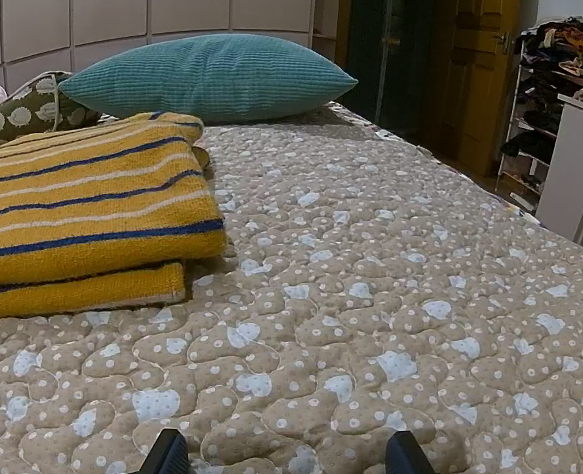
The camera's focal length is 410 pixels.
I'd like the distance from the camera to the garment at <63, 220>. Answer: 182 mm
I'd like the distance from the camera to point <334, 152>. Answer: 456 mm
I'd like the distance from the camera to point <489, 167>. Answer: 2895 mm
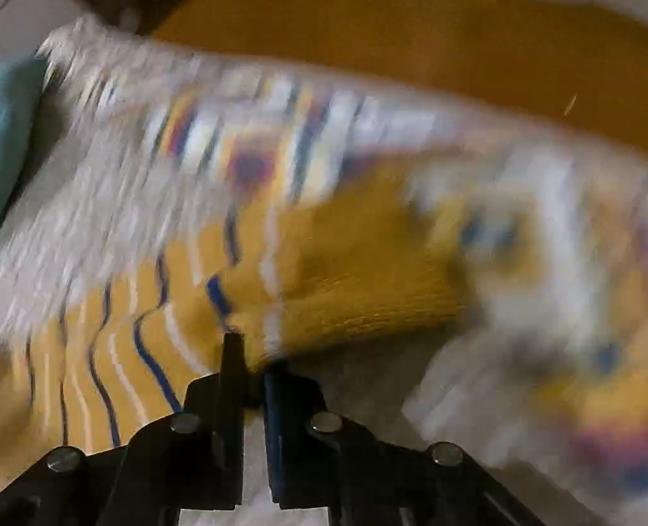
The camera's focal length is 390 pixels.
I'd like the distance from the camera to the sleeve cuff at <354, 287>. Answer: 131 mm
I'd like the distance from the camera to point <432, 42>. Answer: 1081 mm
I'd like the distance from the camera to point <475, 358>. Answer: 124 mm
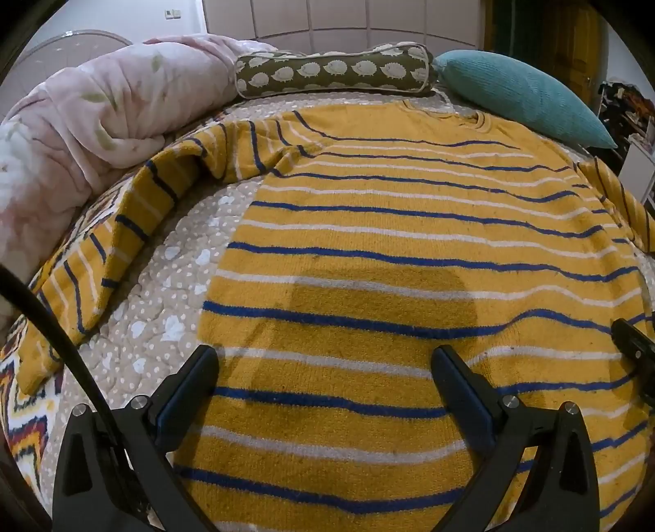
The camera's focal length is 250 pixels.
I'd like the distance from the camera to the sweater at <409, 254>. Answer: 137 mm
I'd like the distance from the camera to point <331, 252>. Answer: 142 mm
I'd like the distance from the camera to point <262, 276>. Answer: 134 mm
